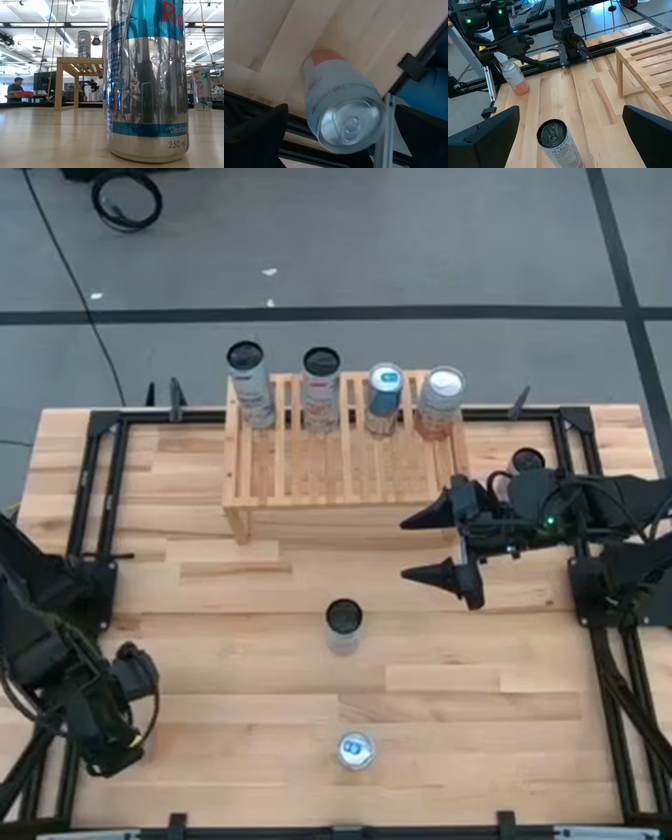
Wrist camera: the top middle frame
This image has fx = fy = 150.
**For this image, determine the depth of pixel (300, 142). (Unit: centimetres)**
About 25.9cm from the camera.

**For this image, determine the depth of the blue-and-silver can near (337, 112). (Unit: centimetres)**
About 11.0cm from the camera.

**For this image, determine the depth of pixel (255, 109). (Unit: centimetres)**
About 20.3cm from the camera.

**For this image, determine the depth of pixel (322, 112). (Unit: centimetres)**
About 11.1cm from the camera.

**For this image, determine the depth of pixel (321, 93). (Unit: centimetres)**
About 11.5cm from the camera.

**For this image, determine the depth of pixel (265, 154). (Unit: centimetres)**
About 7.4cm from the camera.

